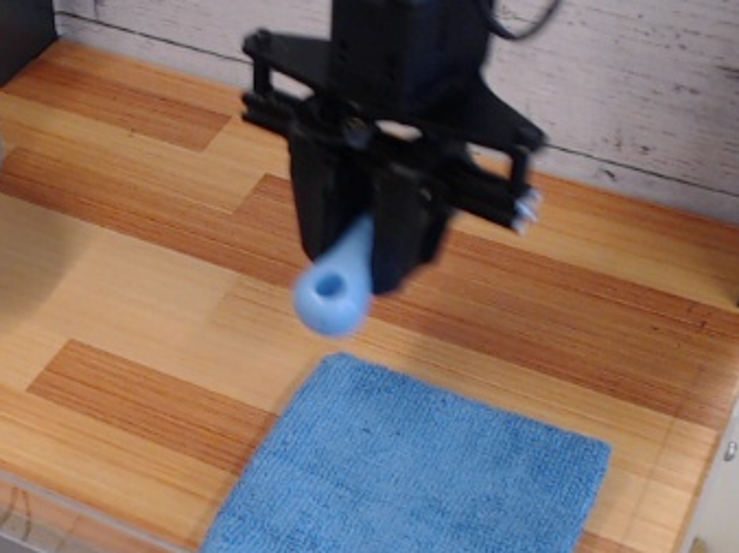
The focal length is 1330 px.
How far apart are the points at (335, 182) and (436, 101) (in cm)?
4.5
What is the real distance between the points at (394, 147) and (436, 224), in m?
0.032
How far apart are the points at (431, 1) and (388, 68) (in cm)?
2.2
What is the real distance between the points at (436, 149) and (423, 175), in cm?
0.9
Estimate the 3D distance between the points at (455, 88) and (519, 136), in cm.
3.1
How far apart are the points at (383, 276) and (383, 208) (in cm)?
2.5
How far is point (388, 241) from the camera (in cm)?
40.0
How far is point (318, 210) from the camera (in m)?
0.413
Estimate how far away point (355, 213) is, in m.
0.431
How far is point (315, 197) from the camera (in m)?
0.410
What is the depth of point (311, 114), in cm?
40.4
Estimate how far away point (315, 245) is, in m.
0.423
